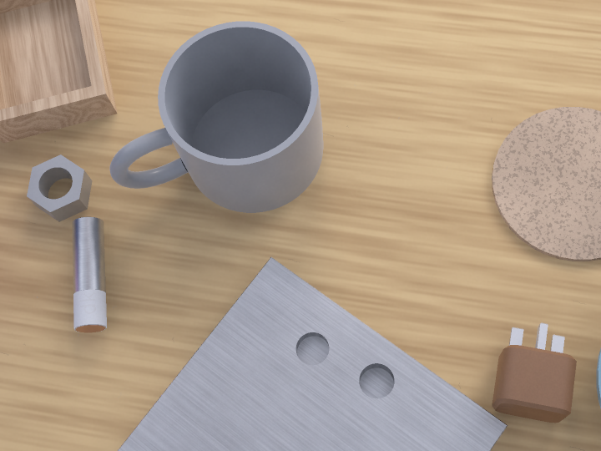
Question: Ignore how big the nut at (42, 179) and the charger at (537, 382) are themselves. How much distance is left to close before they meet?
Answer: 25.6 centimetres

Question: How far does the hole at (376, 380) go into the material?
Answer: 1.2 centimetres

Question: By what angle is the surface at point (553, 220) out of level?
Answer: 0°

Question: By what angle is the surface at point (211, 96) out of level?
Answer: 88°

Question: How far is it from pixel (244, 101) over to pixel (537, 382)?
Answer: 24.4 centimetres

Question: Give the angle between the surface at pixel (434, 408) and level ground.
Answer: 0°

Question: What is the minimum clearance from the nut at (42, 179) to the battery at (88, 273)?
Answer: 0.9 centimetres

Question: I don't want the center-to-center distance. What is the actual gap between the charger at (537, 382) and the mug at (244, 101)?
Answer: 14.4 centimetres

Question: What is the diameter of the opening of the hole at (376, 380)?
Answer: 1.9 centimetres

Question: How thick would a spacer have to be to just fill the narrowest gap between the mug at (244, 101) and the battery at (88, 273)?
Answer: 2.7 centimetres

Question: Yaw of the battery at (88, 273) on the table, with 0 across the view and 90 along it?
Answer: 84°

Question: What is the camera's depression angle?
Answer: 70°

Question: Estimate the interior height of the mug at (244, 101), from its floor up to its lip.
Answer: 7.1 centimetres

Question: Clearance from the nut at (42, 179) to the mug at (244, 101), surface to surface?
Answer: 3.0 centimetres

